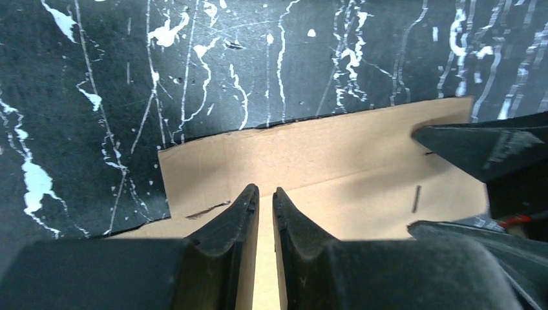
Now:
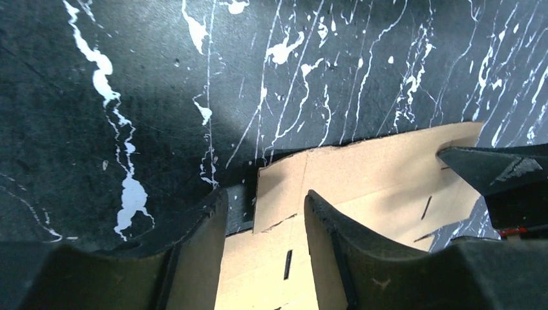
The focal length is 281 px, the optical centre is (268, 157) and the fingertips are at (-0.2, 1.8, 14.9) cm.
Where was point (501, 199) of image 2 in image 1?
[502, 184]
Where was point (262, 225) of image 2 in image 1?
[181, 210]
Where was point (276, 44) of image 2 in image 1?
[156, 27]
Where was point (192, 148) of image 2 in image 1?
[89, 134]
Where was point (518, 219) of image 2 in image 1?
[518, 206]
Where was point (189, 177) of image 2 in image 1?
[93, 162]
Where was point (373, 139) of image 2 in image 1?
[309, 120]
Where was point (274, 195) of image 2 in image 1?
[192, 181]
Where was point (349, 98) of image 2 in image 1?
[265, 77]
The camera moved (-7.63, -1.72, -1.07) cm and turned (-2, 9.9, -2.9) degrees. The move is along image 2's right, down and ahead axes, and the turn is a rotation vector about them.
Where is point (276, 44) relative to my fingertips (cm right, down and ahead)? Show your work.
Match in image 1: (156, 27)
Lens distortion: small
Without the rotation = (156, 27) rotated by (2, -9.9, 2.9) degrees = (100, -5)
Shift in x = 100 - 276 = -176 px
Pixels from centre = 100 - 268 = -168 px
Depth = (focal length × move right - pixels from centre × move ahead) / shift = (281 × (-7.63) - (-168) × (-1.07)) / (-176) = (-2144.03 - 179.76) / (-176) = -2323.79 / (-176) = 13.2 cm
Right of the camera = (x - centre x) × depth / focal length = (276 - 268) × 13.2 / 281 = 0.4 cm
Down from the camera = (y - centre y) × depth / focal length = (44 - 157) × 13.2 / 281 = -5.3 cm
From the fingertips = (right, down, depth) - fingertips = (0.4, -5.3, 13.2) - (-0.2, 1.8, 14.9) = (0.6, -7.1, -1.7) cm
Would the fingertips close on that exact spot? no
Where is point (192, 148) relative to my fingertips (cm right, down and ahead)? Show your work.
Match in image 1: (89, 134)
Lens distortion: small
Without the rotation = (89, 134) rotated by (2, -9.9, 2.9) degrees = (12, 108)
Shift in x = 12 - 192 = -180 px
Pixels from centre = 12 - 268 = -256 px
Depth = (focal length × move right - pixels from centre × move ahead) / shift = (281 × (-7.63) - (-256) × (-1.07)) / (-180) = (-2144.03 - 273.92) / (-180) = -2417.95 / (-180) = 13.4 cm
Right of the camera = (x - centre x) × depth / focal length = (192 - 268) × 13.4 / 281 = -3.6 cm
Down from the camera = (y - centre y) × depth / focal length = (148 - 157) × 13.4 / 281 = -0.4 cm
From the fingertips = (right, down, depth) - fingertips = (-3.6, -0.4, 13.4) - (-0.2, 1.8, 14.9) = (-3.4, -2.2, -1.5) cm
Would the fingertips close on that exact spot? no
